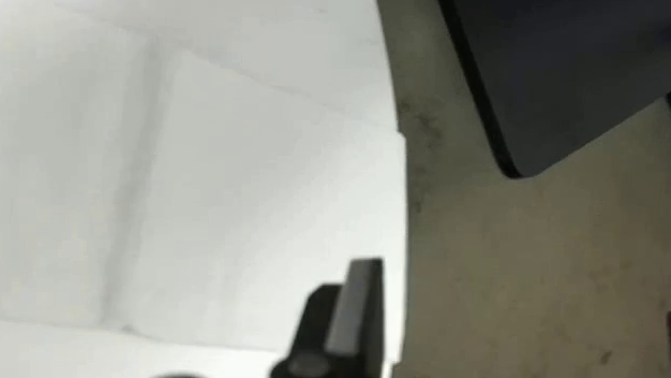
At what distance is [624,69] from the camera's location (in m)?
0.647

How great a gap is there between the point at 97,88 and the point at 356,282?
0.275m

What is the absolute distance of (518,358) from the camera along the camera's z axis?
1.806 metres

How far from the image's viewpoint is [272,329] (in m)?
0.424

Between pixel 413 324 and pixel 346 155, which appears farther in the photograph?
pixel 413 324

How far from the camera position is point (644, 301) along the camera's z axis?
2.153 meters

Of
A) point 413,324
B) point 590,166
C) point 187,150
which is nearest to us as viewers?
point 187,150

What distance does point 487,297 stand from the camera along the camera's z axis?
5.794 ft

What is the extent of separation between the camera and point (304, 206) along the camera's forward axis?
0.447 metres

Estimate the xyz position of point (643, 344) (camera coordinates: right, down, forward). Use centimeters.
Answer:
(87.0, 44.1, 212.4)

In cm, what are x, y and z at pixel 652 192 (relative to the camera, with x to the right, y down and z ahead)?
(94.7, 1.1, 225.1)

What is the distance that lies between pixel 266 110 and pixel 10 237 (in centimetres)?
14.5

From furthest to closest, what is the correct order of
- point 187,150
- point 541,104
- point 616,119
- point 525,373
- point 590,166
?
point 590,166 → point 525,373 → point 616,119 → point 541,104 → point 187,150

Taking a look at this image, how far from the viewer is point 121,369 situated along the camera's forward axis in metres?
0.375

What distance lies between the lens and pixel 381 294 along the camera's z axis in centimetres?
14.1

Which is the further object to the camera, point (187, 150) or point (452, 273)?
point (452, 273)

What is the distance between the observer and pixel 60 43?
0.380 metres

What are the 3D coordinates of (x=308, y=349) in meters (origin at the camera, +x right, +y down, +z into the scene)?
(-0.004, 0.025, 0.125)

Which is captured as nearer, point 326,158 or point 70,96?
point 70,96

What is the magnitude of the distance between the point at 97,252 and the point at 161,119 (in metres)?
0.072

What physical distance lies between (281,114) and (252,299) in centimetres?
10.3

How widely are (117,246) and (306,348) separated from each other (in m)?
0.271

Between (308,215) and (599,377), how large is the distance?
1756 millimetres
